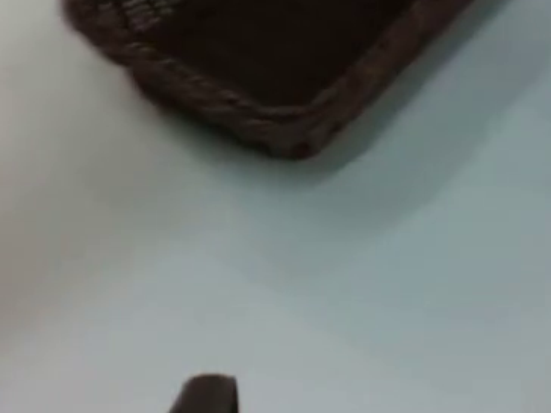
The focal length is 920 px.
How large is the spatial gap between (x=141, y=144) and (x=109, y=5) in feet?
0.280

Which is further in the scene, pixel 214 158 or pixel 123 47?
pixel 214 158

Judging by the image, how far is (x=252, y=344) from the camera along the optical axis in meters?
0.450

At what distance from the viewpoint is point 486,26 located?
59.2 centimetres

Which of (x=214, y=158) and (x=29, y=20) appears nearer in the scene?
(x=214, y=158)

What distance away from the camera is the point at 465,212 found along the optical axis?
1.623 feet

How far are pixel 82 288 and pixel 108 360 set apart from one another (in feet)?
0.155

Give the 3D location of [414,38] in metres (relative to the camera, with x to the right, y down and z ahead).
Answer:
(0.076, -0.093, 0.507)

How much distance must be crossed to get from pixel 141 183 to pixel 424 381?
0.641 feet

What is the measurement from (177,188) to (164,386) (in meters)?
0.125

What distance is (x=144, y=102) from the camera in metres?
0.565

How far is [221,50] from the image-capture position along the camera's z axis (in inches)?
22.62

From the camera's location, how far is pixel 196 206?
0.509 meters

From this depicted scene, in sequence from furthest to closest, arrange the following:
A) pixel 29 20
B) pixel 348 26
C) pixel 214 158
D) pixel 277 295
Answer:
pixel 29 20 > pixel 348 26 > pixel 214 158 > pixel 277 295

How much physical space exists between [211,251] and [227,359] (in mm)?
66

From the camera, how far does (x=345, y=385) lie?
1.422 ft

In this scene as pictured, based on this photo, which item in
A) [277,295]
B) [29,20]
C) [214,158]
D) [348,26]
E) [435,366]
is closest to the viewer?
[435,366]

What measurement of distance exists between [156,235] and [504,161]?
19.8 cm

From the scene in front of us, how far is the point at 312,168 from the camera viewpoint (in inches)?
20.54

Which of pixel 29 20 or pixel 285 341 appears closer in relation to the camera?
pixel 285 341

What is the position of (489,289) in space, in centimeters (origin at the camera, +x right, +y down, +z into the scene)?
(10.7, 4.2, 46.2)

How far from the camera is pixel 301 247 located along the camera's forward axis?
486mm

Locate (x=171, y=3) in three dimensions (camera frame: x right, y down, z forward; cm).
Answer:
(-6.6, -12.9, 58.3)
